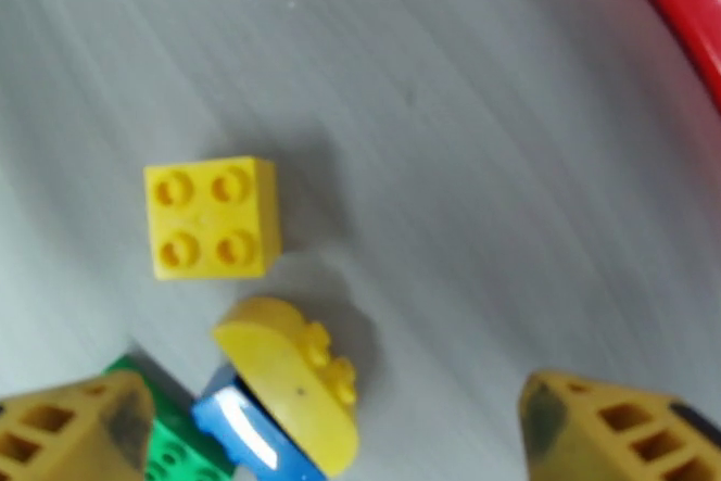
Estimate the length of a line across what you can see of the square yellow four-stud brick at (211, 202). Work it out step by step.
Real span ≈ 3.2 cm
Edges: (208, 160), (219, 278)
Span in pixels = √((219 − 208)² + (278 − 160)²) = 119 px
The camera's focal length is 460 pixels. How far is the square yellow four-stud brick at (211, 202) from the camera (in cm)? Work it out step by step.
Depth = focal length × real span / span in pixels = 460 × 3.2 / 119 = 12.4 cm
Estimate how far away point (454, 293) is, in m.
0.155
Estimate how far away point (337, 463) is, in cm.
12.4
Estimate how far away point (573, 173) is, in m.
0.154
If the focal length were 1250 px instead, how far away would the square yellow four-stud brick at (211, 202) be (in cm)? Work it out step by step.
Depth = focal length × real span / span in pixels = 1250 × 3.2 / 119 = 33.6 cm
